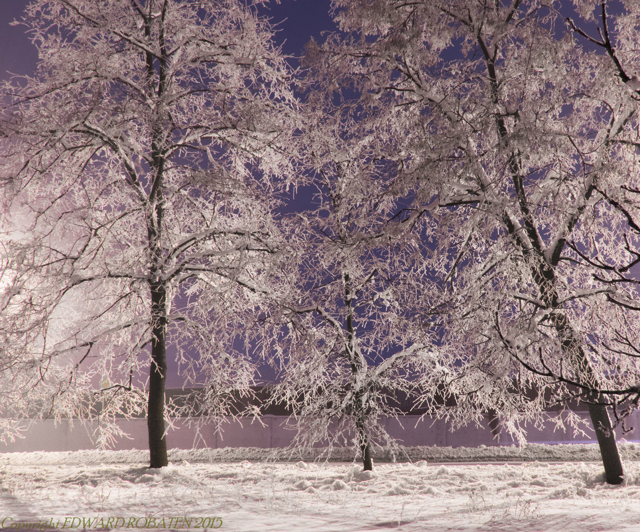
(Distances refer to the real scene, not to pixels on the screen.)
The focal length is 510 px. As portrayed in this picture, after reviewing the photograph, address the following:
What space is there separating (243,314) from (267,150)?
4.29 meters

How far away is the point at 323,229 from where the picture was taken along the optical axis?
1094 cm

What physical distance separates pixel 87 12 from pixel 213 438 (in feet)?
51.2

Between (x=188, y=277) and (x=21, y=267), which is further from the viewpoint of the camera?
(x=188, y=277)

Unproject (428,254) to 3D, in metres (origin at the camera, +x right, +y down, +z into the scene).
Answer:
(2.34, -0.24, 11.06)

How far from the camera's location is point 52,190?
1191cm

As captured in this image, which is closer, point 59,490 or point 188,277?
point 59,490

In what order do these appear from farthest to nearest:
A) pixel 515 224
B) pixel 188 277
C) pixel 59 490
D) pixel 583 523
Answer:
pixel 188 277 > pixel 515 224 > pixel 59 490 > pixel 583 523

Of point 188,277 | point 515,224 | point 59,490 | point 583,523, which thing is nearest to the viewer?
point 583,523

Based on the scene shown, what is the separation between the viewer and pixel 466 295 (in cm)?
1067

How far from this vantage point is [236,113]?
11.5 m

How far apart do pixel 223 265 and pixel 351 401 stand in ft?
13.7

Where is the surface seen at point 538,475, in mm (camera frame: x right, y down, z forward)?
(4734, 4533, 11070)

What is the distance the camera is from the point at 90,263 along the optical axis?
1038 centimetres

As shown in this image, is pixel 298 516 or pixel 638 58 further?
pixel 638 58

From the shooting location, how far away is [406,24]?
9.47m

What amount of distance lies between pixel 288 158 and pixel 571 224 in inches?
250

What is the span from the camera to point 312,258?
11289mm

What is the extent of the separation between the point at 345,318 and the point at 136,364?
489 centimetres

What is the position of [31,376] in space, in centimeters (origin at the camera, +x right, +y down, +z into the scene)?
(-577, 220, 1021)

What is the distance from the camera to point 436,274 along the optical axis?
13.0 meters

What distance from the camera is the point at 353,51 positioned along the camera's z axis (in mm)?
10414

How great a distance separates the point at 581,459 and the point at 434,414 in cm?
511
